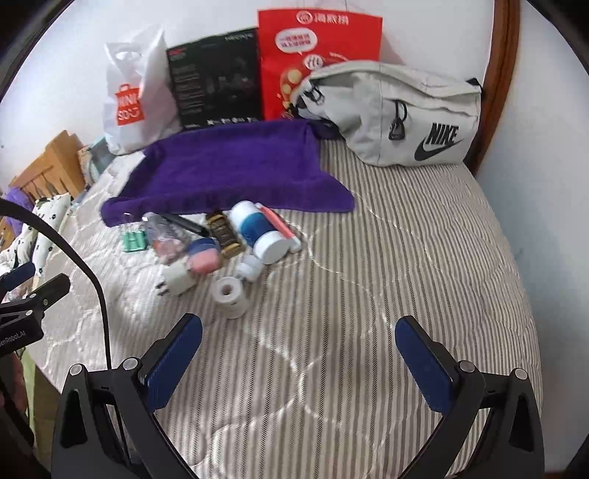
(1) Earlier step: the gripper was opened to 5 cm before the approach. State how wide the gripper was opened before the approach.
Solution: The gripper was opened to 5 cm.
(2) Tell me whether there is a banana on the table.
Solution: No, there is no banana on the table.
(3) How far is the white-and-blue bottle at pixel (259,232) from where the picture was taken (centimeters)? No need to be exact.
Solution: 23 cm
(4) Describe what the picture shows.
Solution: A table with a striped cover holds a purple cloth, a group of small items, and several bags and packages along the back, with dark gripper fingers reaching in from the lower edges.
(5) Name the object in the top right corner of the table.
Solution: It is a light grey bag with a black logo on it.
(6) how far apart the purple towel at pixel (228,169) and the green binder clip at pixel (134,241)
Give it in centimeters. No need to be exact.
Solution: 19 cm
